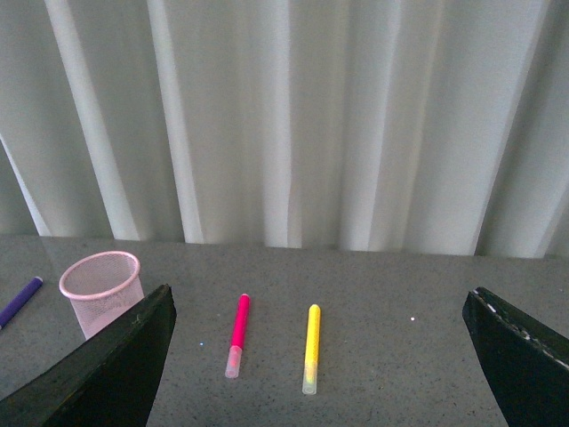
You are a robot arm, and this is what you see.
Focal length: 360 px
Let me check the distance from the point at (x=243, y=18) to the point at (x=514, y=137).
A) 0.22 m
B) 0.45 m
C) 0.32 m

B

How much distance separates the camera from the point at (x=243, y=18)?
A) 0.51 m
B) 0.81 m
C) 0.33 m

A

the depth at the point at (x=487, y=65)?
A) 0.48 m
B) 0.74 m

A

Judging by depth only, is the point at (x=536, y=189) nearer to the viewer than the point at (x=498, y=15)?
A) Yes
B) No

B

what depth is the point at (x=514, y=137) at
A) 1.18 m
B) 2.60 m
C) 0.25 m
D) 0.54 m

D

